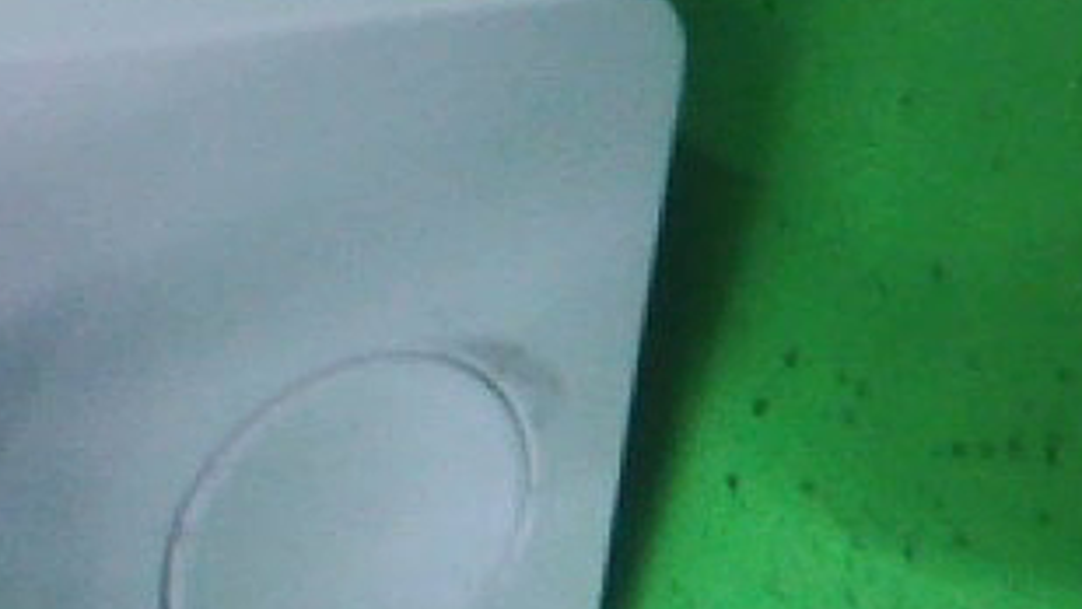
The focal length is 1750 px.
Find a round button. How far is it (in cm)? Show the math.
Position in the image: (348, 526)
Endpoints: (167, 588), (526, 448)
Span in the image = sqrt((526 - 167)**2 + (588 - 448)**2) = 385 px
Actual span ~ 3.2 cm
Depth = focal length * actual span / span in the image = 1750 * 3.2 / 385 = 14.5 cm
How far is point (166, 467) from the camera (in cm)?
12.9
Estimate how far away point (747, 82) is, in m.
0.15
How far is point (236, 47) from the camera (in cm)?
12.2
